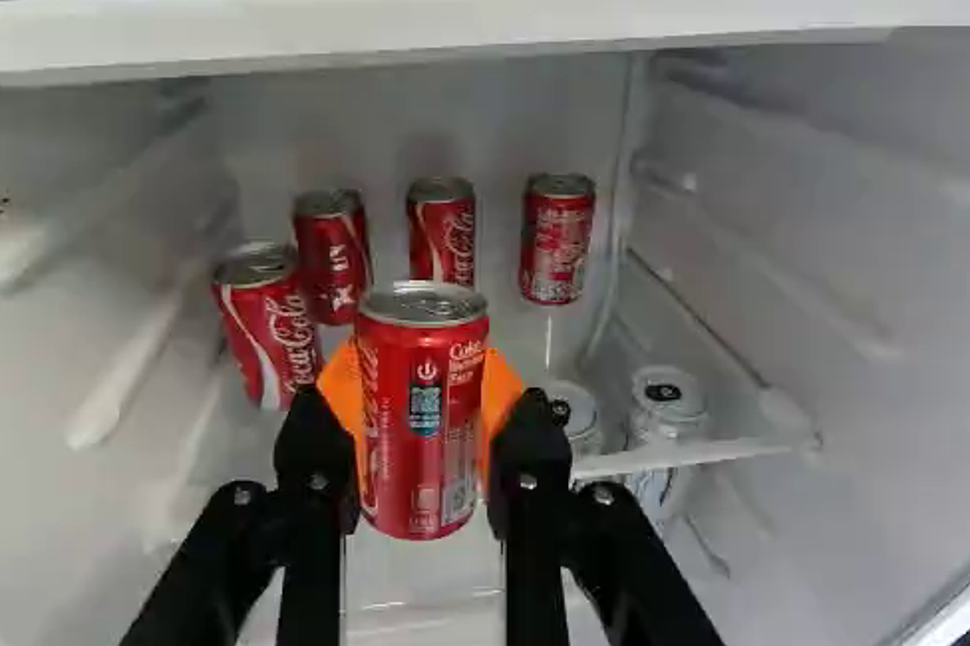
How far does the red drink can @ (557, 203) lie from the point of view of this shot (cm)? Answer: 36.6
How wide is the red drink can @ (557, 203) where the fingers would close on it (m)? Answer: 0.054
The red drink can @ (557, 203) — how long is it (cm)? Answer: 11.0
